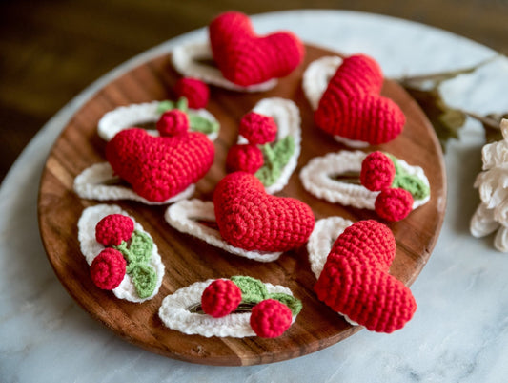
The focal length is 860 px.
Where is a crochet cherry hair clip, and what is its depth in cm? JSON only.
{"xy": [232, 308], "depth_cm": 38.8}
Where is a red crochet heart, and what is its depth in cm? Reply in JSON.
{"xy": [365, 279], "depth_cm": 38.2}
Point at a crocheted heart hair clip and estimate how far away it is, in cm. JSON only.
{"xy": [245, 220], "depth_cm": 40.4}
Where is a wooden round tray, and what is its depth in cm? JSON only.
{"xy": [204, 255], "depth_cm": 42.3}
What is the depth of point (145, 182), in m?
0.424
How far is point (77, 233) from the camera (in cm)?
43.0
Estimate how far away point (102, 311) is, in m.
0.404
